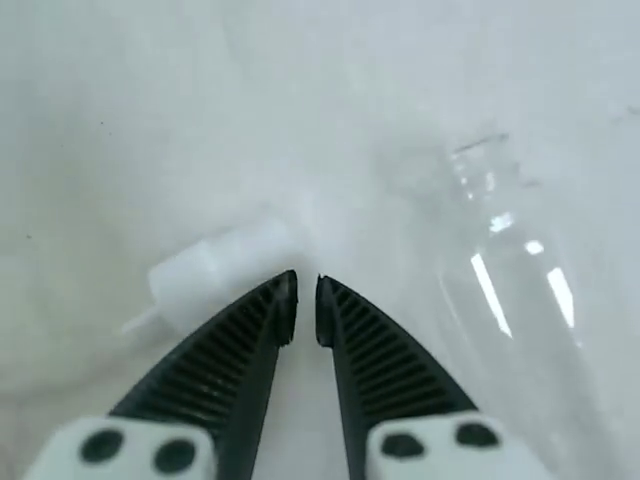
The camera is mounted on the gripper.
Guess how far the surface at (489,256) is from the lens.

14.4 cm

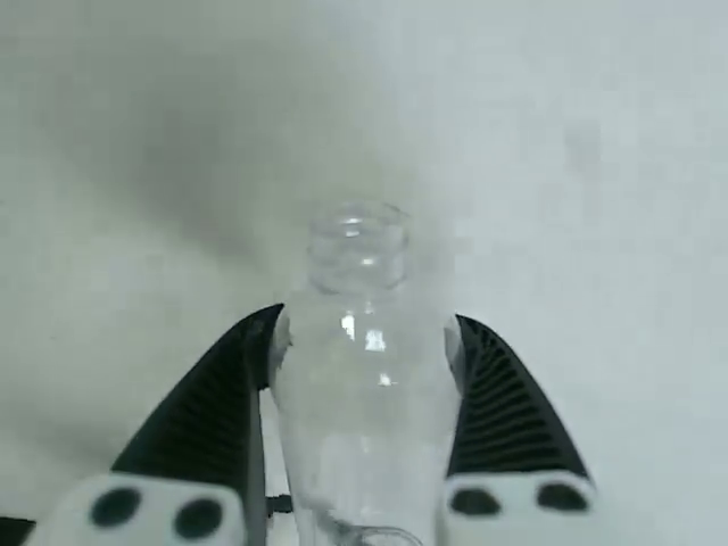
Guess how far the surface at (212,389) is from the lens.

10.3 cm

